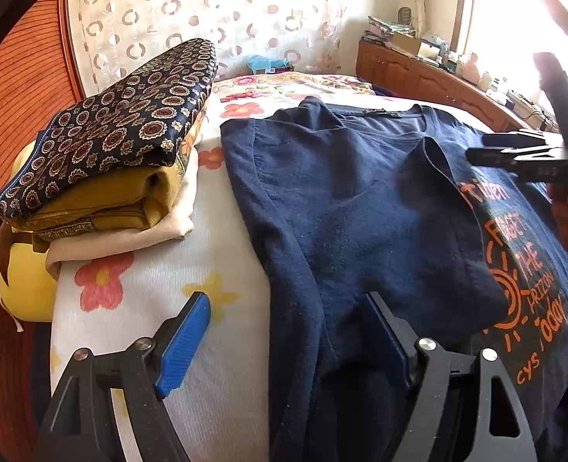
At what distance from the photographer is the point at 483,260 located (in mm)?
114

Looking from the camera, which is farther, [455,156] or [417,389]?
[455,156]

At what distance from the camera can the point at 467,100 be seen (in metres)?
0.91

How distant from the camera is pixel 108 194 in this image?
109mm

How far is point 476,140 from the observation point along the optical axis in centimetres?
26.1

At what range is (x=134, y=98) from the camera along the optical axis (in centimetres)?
16.0

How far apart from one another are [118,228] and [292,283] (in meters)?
0.11

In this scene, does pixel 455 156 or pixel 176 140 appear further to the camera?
pixel 455 156

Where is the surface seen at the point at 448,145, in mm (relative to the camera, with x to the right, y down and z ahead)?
(202, -107, 230)

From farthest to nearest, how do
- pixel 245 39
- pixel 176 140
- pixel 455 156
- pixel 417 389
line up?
pixel 245 39 > pixel 455 156 > pixel 176 140 > pixel 417 389

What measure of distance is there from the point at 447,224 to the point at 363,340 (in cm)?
10.5

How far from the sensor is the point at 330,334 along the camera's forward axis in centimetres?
9.9

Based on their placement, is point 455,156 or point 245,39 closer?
point 455,156

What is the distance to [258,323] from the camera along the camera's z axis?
113mm

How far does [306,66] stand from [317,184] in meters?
2.03

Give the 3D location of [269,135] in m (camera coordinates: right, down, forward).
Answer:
(-0.013, -0.085, 0.203)

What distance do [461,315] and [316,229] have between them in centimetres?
10.1

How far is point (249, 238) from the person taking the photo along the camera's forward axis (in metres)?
0.14

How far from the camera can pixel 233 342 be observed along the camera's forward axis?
0.11 metres

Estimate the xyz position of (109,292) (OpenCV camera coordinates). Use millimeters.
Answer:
(-110, 38, 117)

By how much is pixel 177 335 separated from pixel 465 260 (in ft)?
0.52

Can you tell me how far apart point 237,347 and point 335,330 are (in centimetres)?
4.8

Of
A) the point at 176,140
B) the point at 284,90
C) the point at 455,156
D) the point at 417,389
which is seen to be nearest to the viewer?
the point at 417,389
